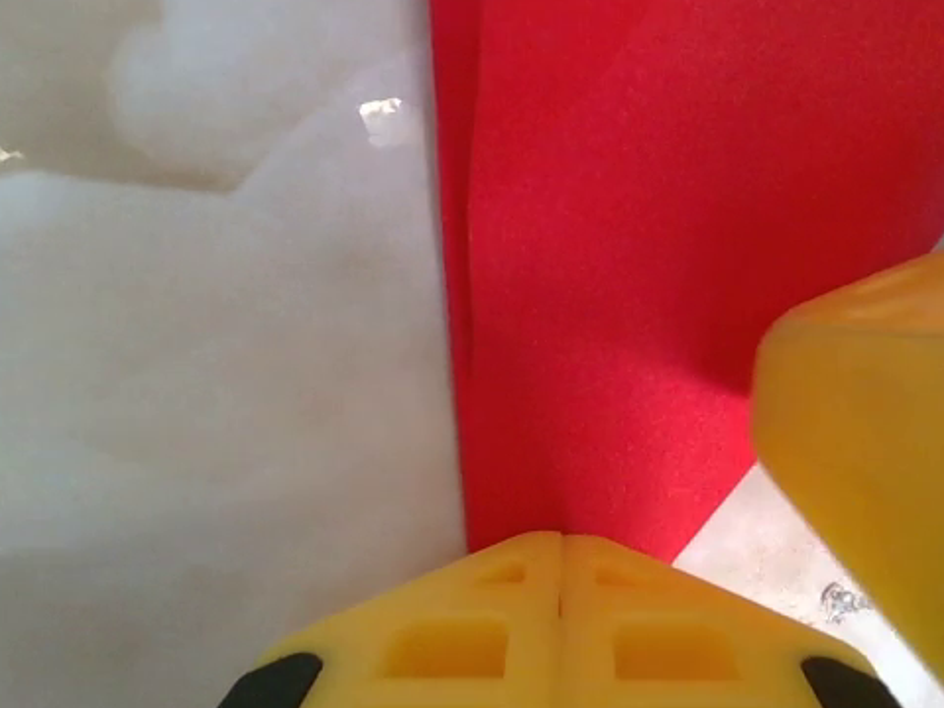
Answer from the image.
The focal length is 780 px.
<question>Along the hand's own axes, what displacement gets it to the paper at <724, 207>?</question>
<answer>1.9 centimeters right / 4.1 centimeters up / 1.8 centimeters forward</answer>
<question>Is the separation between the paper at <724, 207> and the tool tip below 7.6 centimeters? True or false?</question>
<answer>true</answer>
